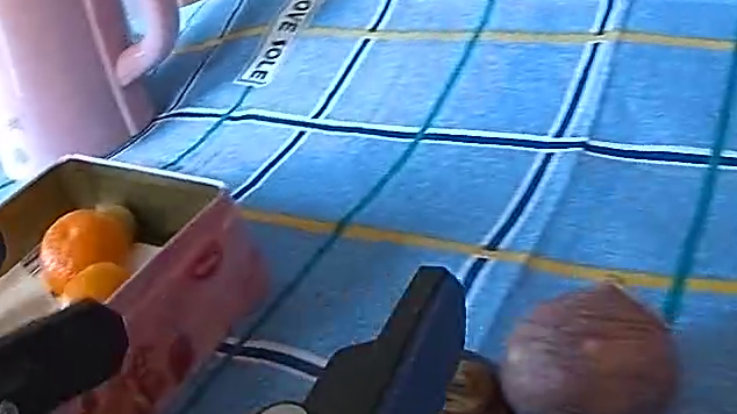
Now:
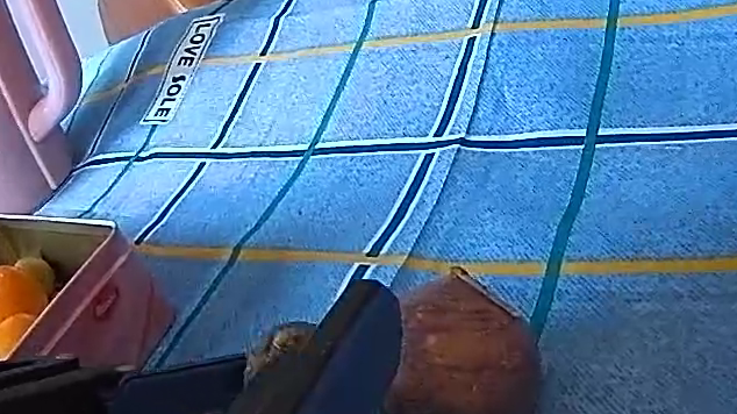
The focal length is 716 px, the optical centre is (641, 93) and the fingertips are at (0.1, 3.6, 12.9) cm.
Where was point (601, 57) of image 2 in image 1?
[727, 80]
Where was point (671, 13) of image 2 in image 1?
out of view
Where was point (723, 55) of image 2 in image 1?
out of view
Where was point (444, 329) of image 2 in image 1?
[602, 335]
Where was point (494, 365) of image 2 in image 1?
[644, 375]
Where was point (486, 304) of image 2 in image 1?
[641, 315]
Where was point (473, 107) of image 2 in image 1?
[596, 113]
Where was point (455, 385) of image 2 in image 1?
[606, 392]
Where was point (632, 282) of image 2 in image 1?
out of view
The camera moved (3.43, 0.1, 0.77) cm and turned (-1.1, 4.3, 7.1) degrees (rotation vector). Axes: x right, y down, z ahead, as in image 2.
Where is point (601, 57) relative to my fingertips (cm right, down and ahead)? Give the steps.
Same point in image 1: (727, 80)
Lens distortion: small
With the camera's turn undone = (727, 80) rotated by (1.1, -4.3, -7.1) degrees = (670, 59)
Disparity in x = 670 - 601 = 69 px
Pixels from centre = 670 - 641 = 29 px
Depth = (focal length * move right - pixels from centre * move ahead) / disparity = (716 * 3.43 - 29 * 0.77) / 69 = (2455.88 - 22.33) / 69 = 2433.55 / 69 = 35.3 cm
Right of the camera = (x - centre x) * depth / focal length = (601 - 641) * 35.3 / 716 = -2.0 cm
Down from the camera = (y - centre y) * depth / focal length = (57 - 93) * 35.3 / 716 = -1.8 cm
From the fingertips = (right, down, depth) - fingertips = (-2.0, -1.8, 35.3) - (0.1, 3.6, 12.9) = (-2.1, -5.4, 22.4) cm
Between the fingers? no
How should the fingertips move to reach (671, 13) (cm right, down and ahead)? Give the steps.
Same point in image 1: out of view, so can't triangulate
Depth by eye: about 36.5 cm
Right of the camera = (x - centre x) * depth / focal length = (671 - 641) * 36.5 / 716 = 1.5 cm
Down from the camera = (y - centre y) * depth / focal length = (13 - 93) * 36.5 / 716 = -4.1 cm
From the fingertips = (right, down, depth) - fingertips = (1.5, -4.1, 36.5) - (0.1, 3.6, 12.9) = (1.4, -7.7, 23.6) cm
Between the fingers? no
